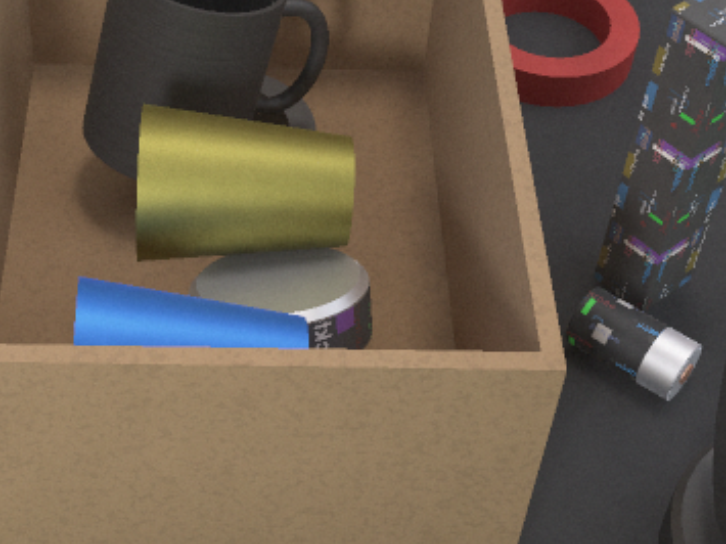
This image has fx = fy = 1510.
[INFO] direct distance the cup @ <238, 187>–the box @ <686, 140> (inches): 8.7
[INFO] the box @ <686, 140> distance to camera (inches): 29.2
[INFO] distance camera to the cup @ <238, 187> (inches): 27.2
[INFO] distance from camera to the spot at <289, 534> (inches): 25.9
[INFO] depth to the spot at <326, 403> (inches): 23.2
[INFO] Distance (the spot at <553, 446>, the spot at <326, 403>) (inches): 8.3
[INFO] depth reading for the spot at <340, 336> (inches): 26.9
